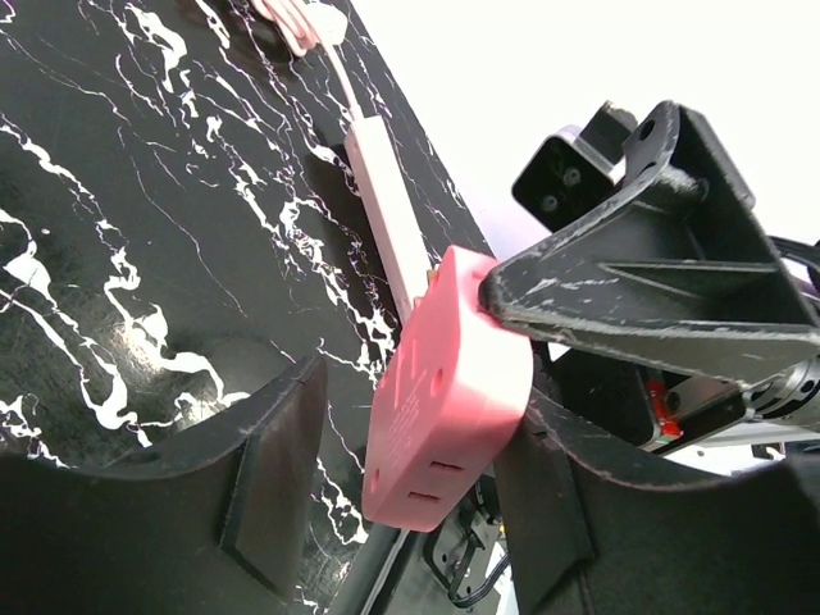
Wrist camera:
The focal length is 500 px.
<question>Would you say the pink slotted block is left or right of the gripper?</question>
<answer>Compared with the jaws, the pink slotted block is off to the right.</answer>
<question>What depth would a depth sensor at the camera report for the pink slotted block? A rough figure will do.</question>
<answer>The pink slotted block appears at a camera distance of 0.10 meters.</answer>
